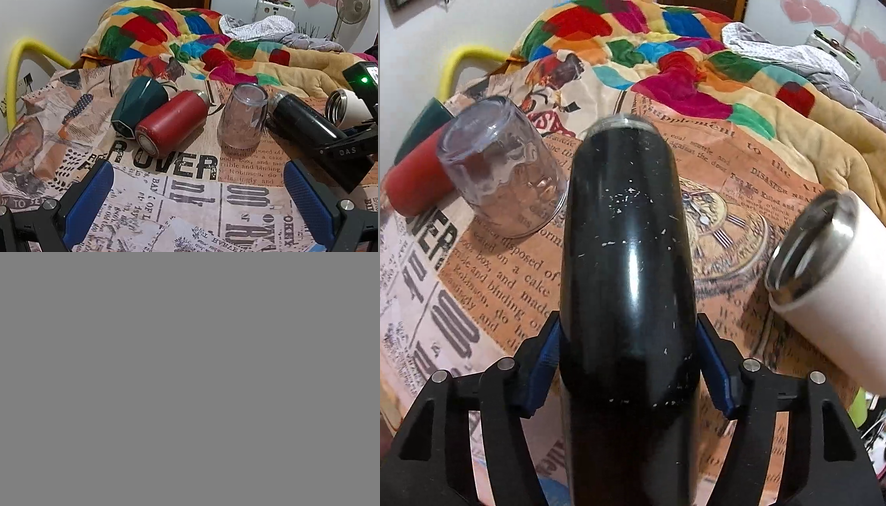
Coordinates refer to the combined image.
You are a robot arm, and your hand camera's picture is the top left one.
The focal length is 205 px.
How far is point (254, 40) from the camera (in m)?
0.856
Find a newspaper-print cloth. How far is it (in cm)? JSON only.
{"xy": [185, 208], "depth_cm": 22.7}
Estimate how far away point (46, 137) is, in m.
0.337
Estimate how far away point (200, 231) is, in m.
0.205
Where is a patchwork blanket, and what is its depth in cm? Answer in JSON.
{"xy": [191, 38], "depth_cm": 87.0}
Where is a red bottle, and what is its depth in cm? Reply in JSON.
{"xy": [170, 122], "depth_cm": 27.3}
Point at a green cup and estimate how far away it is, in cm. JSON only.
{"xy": [138, 110], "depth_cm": 28.5}
